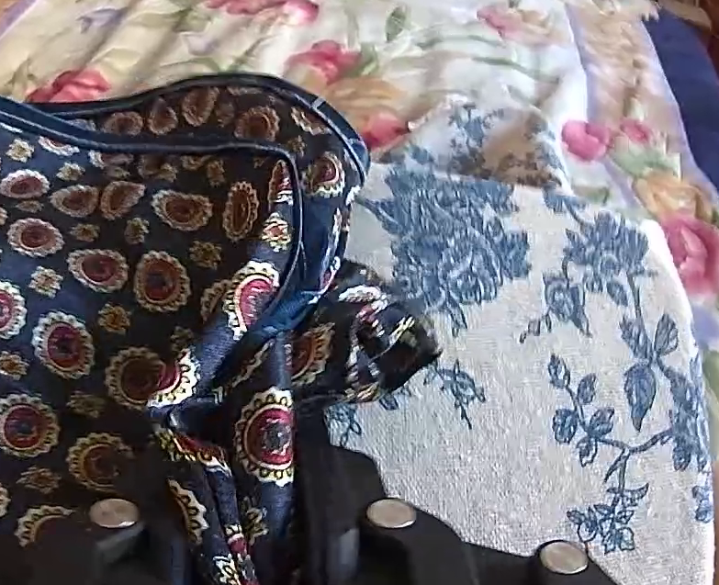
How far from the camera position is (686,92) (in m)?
0.742

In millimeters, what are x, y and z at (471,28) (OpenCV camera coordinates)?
(188, -401, 799)

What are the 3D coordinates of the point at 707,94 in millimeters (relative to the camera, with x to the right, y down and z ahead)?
(582, -299, 750)

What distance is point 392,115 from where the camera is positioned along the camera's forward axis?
25.33 inches

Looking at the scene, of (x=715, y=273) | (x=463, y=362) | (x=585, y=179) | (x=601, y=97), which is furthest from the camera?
(x=601, y=97)

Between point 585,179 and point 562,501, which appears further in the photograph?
point 585,179

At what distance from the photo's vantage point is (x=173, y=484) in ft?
0.270

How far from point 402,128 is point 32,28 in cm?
65.4

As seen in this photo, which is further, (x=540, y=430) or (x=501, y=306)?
(x=501, y=306)

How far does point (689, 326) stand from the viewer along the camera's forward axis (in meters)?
0.150

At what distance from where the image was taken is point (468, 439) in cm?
12.7

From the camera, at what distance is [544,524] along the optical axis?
0.378ft

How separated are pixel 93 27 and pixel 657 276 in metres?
0.922

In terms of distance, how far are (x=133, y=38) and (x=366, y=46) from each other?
14.03 inches

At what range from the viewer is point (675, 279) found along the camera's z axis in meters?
0.162

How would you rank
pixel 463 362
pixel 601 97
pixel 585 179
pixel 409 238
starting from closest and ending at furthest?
pixel 463 362
pixel 409 238
pixel 585 179
pixel 601 97

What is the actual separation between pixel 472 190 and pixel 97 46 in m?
0.792

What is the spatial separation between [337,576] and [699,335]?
0.526 meters

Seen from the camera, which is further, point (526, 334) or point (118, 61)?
point (118, 61)

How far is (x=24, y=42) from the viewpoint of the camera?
735 millimetres

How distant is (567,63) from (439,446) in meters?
0.782

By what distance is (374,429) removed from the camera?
0.129 meters

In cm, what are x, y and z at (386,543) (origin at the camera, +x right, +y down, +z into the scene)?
(0.5, 3.6, 7.6)
